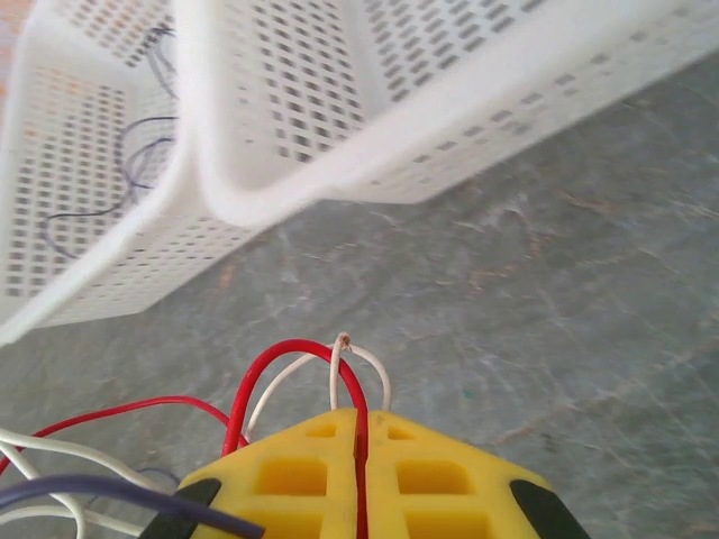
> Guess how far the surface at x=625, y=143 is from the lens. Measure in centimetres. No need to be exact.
~18cm
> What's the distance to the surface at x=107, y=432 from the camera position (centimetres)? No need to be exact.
~38cm
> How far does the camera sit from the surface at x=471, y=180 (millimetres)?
~220mm
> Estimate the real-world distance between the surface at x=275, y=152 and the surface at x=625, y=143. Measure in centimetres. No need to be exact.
~15cm
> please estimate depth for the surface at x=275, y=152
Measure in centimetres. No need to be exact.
~19cm
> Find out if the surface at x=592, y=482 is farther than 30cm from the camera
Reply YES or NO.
NO
